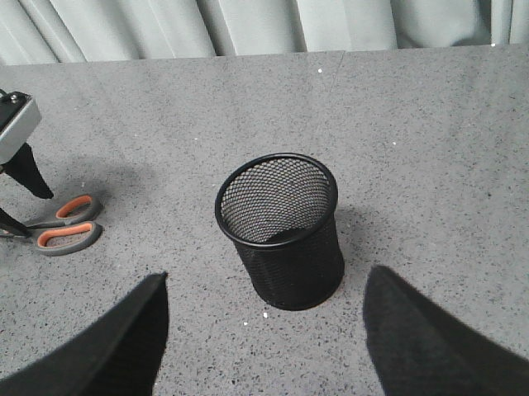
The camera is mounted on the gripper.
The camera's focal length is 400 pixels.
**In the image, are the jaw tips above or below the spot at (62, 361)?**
above

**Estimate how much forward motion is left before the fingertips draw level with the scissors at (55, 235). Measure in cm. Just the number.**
30

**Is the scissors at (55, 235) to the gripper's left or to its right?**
left

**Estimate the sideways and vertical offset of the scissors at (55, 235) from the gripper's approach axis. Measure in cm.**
23 left, then 13 down

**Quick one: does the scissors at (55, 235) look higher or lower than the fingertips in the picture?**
higher

